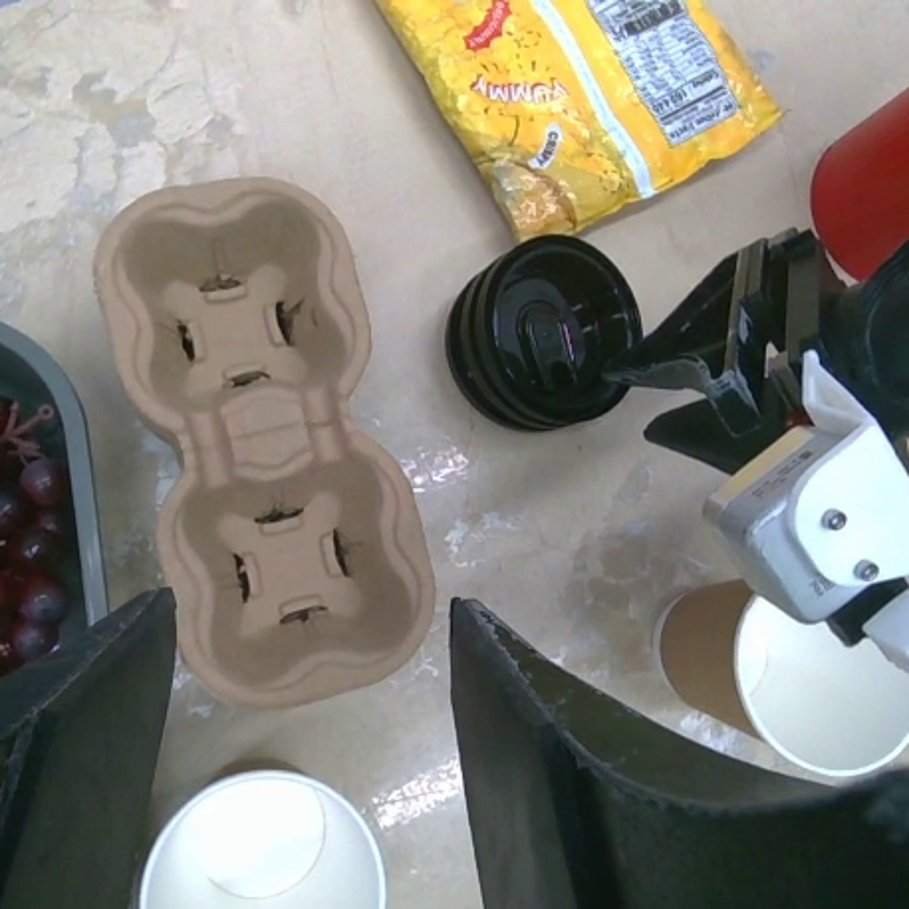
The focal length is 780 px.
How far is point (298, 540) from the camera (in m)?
0.349
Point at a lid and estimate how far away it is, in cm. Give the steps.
Location: (540, 322)
Opposite edges: (465, 394), (627, 286)
Size in pixels = sqrt((627 - 465)^2 + (394 - 286)^2) = 195 px
Real size ≈ 9.5 cm
Distance = focal length * real size / size in pixels = 780 * 9.5 / 195 = 38.0 cm
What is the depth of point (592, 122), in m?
0.411
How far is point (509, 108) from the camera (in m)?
0.404
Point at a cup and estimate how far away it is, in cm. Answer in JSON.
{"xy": [840, 713], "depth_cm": 33.5}
